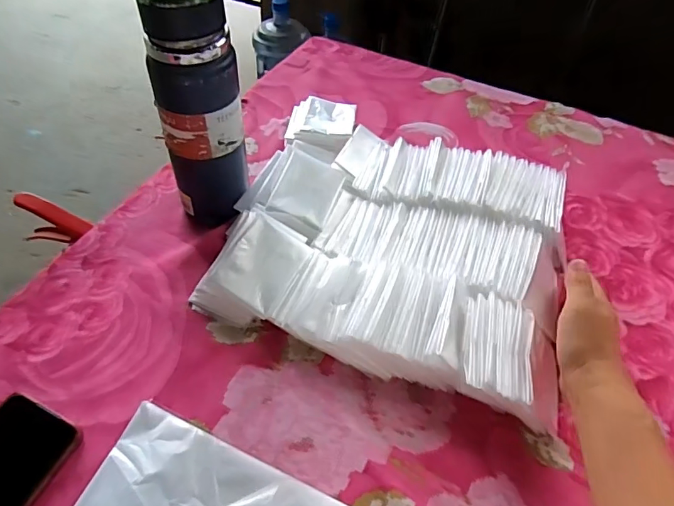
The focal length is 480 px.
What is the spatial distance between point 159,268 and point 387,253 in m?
0.227

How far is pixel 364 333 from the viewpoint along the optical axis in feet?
1.313

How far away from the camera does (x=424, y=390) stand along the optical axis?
418 millimetres

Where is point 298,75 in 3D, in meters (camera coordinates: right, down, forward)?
(-0.058, -0.263, 0.701)

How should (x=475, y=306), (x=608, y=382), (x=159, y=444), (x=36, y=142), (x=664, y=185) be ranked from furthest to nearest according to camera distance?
(x=36, y=142)
(x=664, y=185)
(x=475, y=306)
(x=159, y=444)
(x=608, y=382)

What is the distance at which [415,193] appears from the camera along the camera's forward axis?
0.496m

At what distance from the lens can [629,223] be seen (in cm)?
55.6

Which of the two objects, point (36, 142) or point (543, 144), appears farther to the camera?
point (36, 142)

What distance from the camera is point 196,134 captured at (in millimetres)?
425

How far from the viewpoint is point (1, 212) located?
3.815 feet

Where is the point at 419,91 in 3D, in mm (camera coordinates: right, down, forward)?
(119, -233, 690)

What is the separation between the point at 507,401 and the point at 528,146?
37.3 cm

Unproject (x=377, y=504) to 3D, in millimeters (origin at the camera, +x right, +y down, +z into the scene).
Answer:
(29, 186, 360)

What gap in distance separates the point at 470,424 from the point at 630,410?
123mm

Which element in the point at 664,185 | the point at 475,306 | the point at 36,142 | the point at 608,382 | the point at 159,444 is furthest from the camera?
the point at 36,142

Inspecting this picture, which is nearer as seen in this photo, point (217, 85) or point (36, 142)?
point (217, 85)

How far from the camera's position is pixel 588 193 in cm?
57.4

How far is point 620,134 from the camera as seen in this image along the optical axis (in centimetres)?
65.4

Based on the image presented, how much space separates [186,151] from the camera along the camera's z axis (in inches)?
17.53

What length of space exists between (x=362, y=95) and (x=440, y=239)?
294mm

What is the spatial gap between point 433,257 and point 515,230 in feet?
0.278

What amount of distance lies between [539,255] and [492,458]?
0.616 ft

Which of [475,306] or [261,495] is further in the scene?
[475,306]
